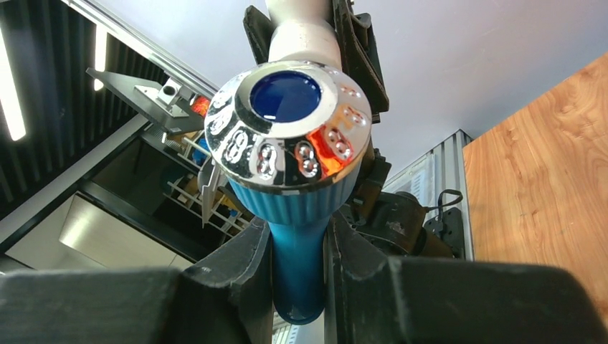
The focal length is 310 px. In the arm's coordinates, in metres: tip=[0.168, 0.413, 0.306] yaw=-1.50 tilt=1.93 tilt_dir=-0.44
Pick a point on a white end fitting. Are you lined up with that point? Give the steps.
White end fitting: pixel (305, 41)
Spot straight below the gripper: below the image
Gap right in the image: about 0.065 m
Gap up in the image: about 0.007 m
Image right, in the arm's axes = (cos(yaw), sin(yaw)) = (cos(-1.50), sin(-1.50)) = (0.071, -0.997)
Image up, in the arm's axes = (-sin(yaw), cos(yaw)) = (0.997, 0.071)
Move = gap right * image right + gap up * image up = 0.065 * (0.071, -0.997) + 0.007 * (0.997, 0.071) = (0.012, -0.064) m
New position = tip + move = (0.168, 0.413) + (0.012, -0.064) = (0.180, 0.349) m
Distance to move = sqrt(0.012^2 + (-0.064)^2) = 0.065 m
Lined up (within 0.02 m)? 0.065 >= 0.02, so no
